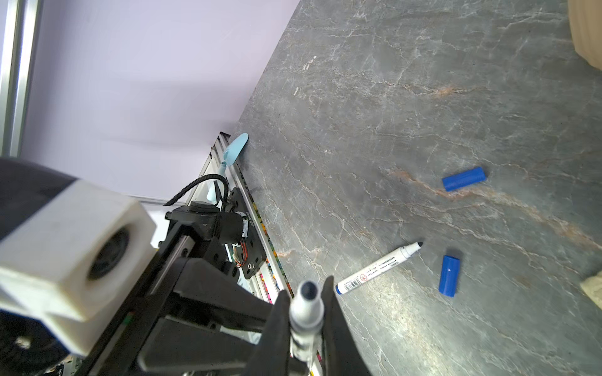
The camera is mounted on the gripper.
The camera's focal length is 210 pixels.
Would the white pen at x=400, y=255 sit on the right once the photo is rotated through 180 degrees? No
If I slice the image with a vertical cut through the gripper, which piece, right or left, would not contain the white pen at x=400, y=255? Left
